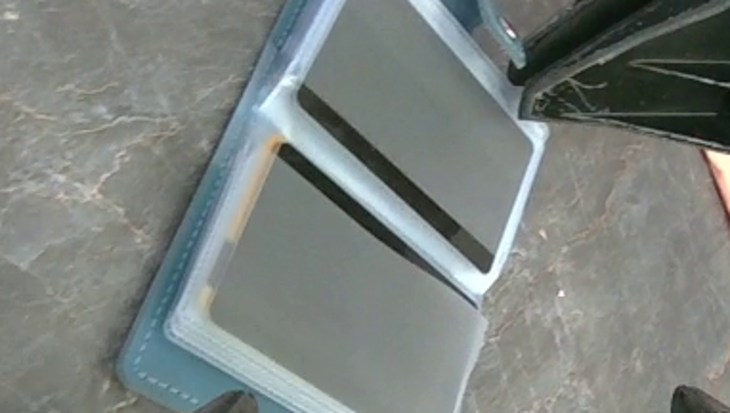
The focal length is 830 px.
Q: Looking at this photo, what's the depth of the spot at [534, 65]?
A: Maybe 10.7 inches.
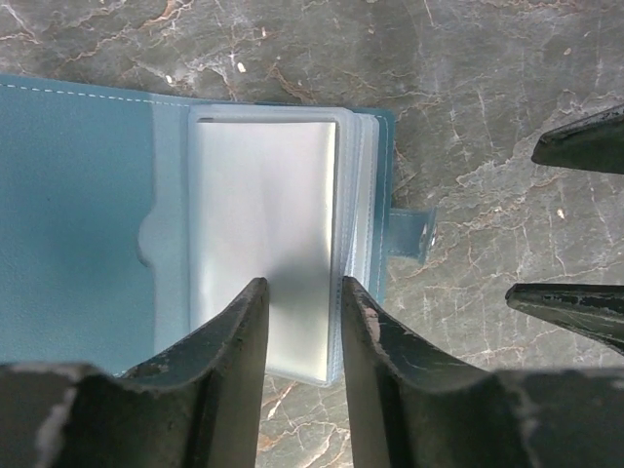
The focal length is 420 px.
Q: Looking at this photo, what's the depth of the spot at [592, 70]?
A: Maybe 7.7 inches.
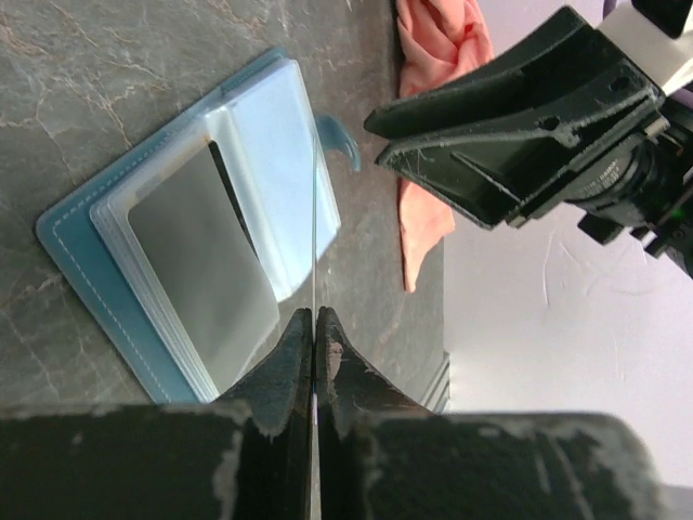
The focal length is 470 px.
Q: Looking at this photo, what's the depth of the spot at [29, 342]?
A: Maybe 4.7 inches.
